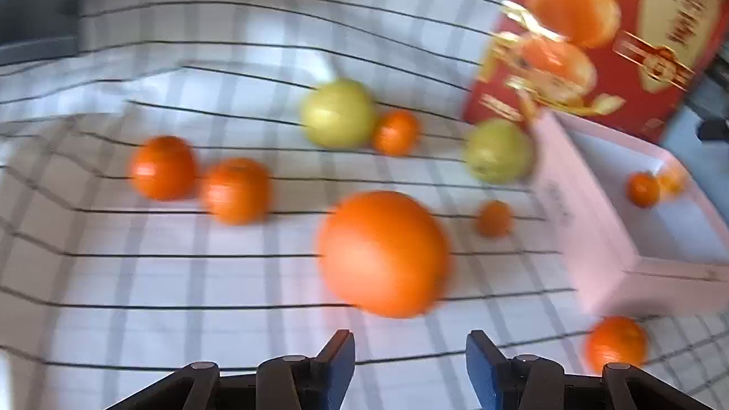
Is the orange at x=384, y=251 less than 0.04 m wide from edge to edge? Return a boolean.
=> False
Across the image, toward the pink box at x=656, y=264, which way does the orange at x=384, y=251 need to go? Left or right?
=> right
